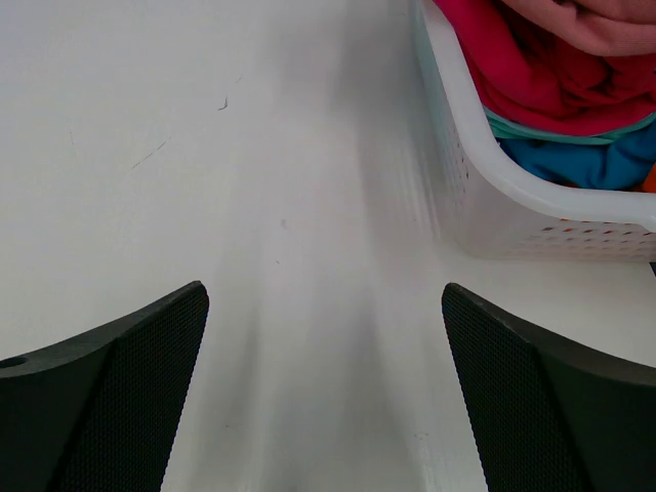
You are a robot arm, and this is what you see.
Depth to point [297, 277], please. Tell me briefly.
Somewhere near 241 millimetres.
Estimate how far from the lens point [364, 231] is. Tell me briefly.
261 millimetres, roughly.
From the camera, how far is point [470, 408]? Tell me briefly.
Around 125 millimetres.
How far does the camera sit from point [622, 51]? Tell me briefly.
165 millimetres.
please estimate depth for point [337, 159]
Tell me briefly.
It's roughly 292 millimetres from the lens.
